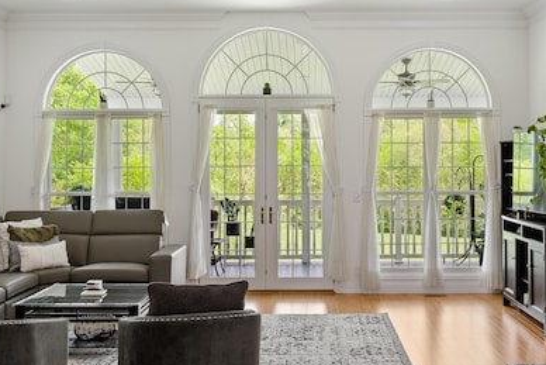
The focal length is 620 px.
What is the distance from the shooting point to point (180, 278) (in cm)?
642

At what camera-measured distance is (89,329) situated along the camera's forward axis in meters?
4.77

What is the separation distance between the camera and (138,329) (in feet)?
9.80

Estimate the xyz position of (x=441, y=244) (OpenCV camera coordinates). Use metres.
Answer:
(1.97, 0.73, 7.20)

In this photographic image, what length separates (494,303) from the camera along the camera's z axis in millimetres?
6587

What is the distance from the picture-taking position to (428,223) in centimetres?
714

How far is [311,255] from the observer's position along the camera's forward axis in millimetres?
7356

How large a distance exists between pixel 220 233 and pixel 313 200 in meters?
1.17

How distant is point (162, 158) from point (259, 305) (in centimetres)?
206

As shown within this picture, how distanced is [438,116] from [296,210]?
1999mm

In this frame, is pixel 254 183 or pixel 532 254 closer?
pixel 532 254

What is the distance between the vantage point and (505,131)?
7.06 m

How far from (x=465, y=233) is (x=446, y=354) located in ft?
8.85

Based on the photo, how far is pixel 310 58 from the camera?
24.0 ft

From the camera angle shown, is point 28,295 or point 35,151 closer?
point 28,295

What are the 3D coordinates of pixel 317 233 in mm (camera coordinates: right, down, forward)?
(529, 601, 7351)

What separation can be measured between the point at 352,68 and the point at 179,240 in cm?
282

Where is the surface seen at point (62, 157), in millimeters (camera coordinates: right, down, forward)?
(-2495, -301, 7493)

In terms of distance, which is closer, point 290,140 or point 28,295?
point 28,295

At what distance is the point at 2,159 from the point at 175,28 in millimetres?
2521

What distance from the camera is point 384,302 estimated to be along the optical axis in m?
6.68
